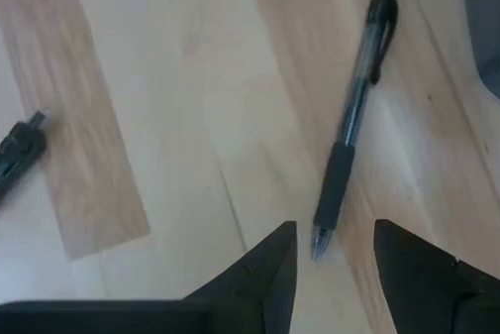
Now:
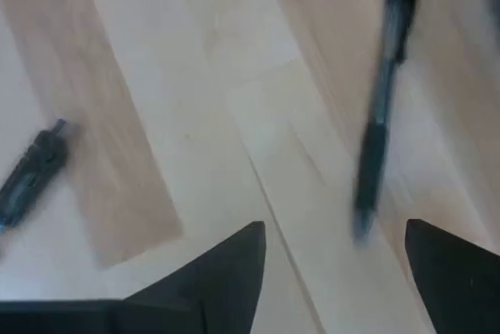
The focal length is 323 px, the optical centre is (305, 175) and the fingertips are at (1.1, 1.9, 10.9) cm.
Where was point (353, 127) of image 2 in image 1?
[322, 143]
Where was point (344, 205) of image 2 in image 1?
[305, 219]
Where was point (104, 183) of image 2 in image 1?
[78, 179]
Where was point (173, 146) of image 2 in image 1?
[147, 149]
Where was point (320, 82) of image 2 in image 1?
[294, 98]
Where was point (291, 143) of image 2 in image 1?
[260, 155]
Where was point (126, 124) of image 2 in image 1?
[102, 123]
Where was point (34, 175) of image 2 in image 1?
[8, 166]
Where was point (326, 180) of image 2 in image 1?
[291, 194]
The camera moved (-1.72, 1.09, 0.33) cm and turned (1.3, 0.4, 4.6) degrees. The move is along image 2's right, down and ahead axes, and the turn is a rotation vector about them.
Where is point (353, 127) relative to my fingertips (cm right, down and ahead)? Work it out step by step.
In image 1: (322, 143)
Lens distortion: small
Corrected for the turn = (322, 143) rotated by (-1.3, -0.4, -4.6) degrees = (317, 149)
Shift in x = 317 - 353 = -36 px
Pixels from centre = 317 - 305 = 12 px
Depth = (focal length * move right - pixels from centre * move ahead) / shift = (323 * (-1.72) - 12 * 0.33) / (-36) = (-555.56 - 3.96) / (-36) = -559.52 / (-36) = 15.5 cm
Right of the camera = (x - centre x) * depth / focal length = (353 - 305) * 15.5 / 323 = 2.3 cm
Down from the camera = (y - centre y) * depth / focal length = (127 - 175) * 15.5 / 323 = -2.3 cm
From the fingertips = (right, down, depth) - fingertips = (2.3, -2.3, 15.5) - (1.1, 1.9, 10.9) = (1.2, -4.2, 4.6) cm
Would the fingertips close on that exact spot? no
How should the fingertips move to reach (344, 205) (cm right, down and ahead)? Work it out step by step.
In image 1: (305, 219)
Lens distortion: small
Corrected for the turn = (305, 219) rotated by (-1.3, -0.4, -4.6) degrees = (307, 226)
Shift in x = 307 - 344 = -37 px
Pixels from centre = 307 - 305 = 2 px
Depth = (focal length * move right - pixels from centre * move ahead) / shift = (323 * (-1.72) - 2 * 0.33) / (-37) = (-555.56 - 0.66) / (-37) = -556.22 / (-37) = 15.0 cm
Right of the camera = (x - centre x) * depth / focal length = (344 - 305) * 15.0 / 323 = 1.8 cm
Down from the camera = (y - centre y) * depth / focal length = (205 - 175) * 15.0 / 323 = 1.4 cm
From the fingertips = (right, down, depth) - fingertips = (1.8, 1.4, 15.0) - (1.1, 1.9, 10.9) = (0.7, -0.5, 4.1) cm
Would the fingertips close on that exact spot? no
